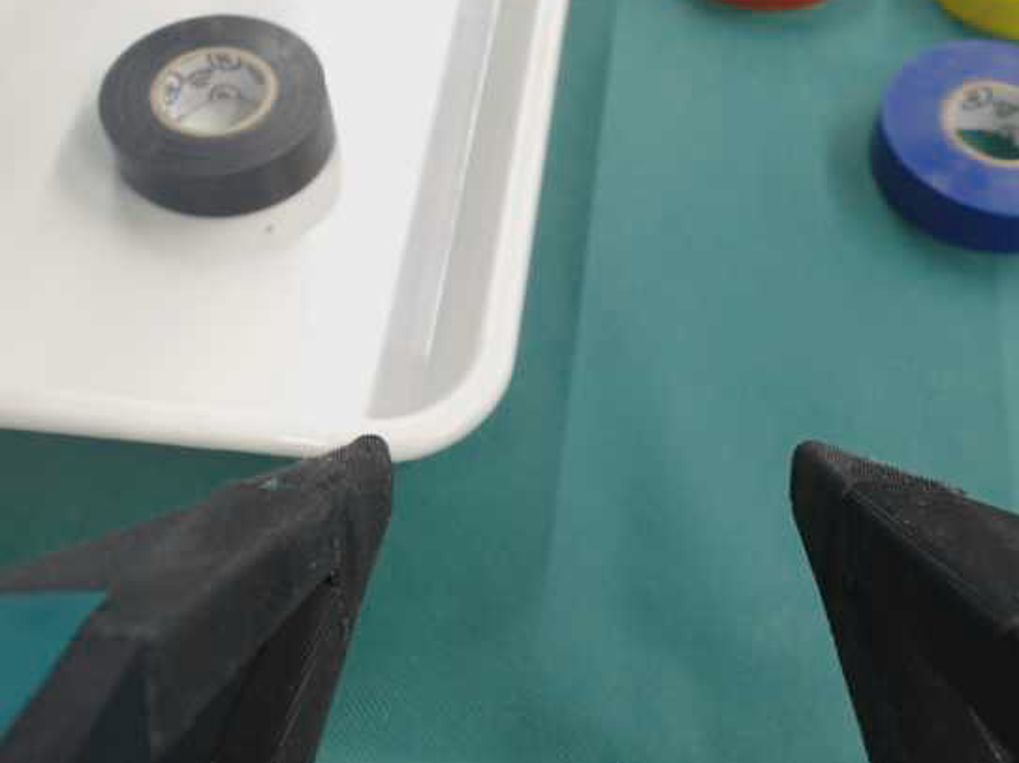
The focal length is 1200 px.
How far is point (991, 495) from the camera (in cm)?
32.5
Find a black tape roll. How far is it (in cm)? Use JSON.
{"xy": [215, 106], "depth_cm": 37.6}
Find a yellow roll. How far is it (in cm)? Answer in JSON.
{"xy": [1012, 17], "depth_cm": 41.4}
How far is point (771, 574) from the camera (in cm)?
31.0
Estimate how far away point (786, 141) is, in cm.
38.9
